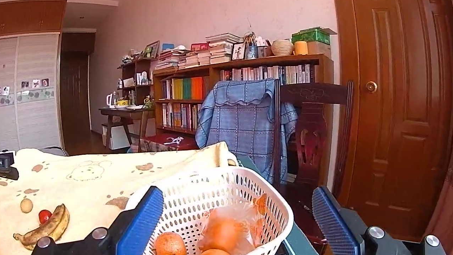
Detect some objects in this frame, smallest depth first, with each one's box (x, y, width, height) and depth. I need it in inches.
- green box: [292, 27, 44, 18], 43.4 in
- wooden bookshelf: [153, 54, 180, 129], 44.2 in
- blue plaid cloth: [195, 79, 102, 104], 50.0 in
- wooden bookshelf: [117, 58, 35, 46], 106.8 in
- brown wooden door: [60, 51, 31, 99], 164.2 in

